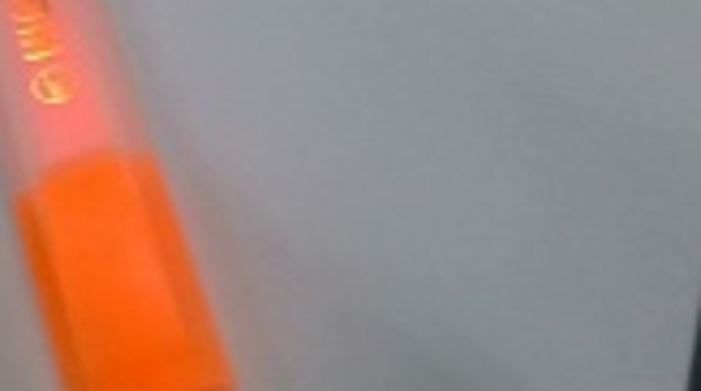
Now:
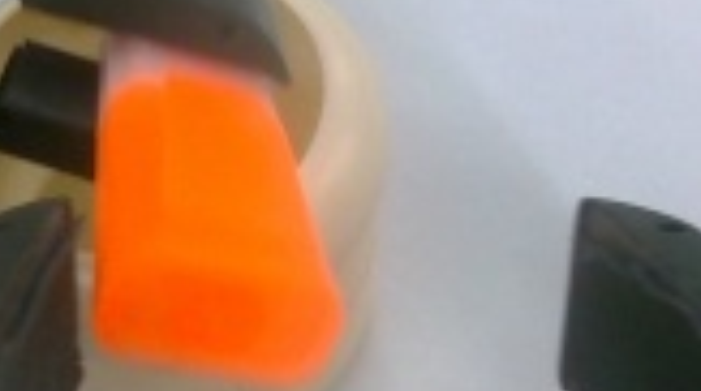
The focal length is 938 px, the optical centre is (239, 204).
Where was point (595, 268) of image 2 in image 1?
on the gripper
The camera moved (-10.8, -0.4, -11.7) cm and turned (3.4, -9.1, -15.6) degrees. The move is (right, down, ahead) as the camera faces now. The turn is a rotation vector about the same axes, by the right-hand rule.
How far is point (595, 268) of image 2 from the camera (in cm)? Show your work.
Same point in image 1: it moves with the camera, so can't triangulate
Depth ≈ 9.2 cm
